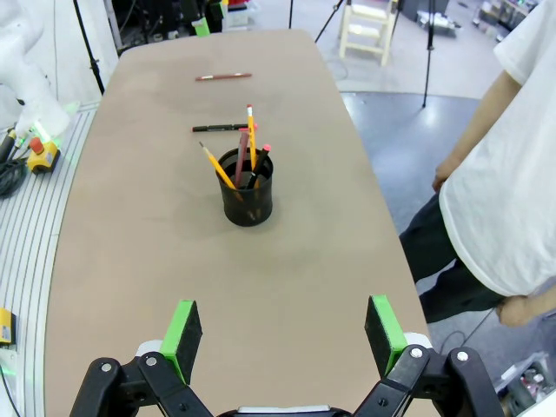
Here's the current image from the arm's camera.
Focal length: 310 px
- range to the holder at pixel (x=246, y=191): 0.430 meters.
- range to the person at pixel (x=513, y=173): 0.450 meters.
- range to pixel (x=307, y=48): 0.829 meters.
- range to pixel (x=485, y=245): 0.553 meters.
- range to pixel (x=518, y=49): 0.384 meters.
- range to pixel (x=195, y=69): 0.756 meters.
- farther from camera (pixel (x=462, y=72) vs pixel (x=55, y=135)): Pixel (x=462, y=72).
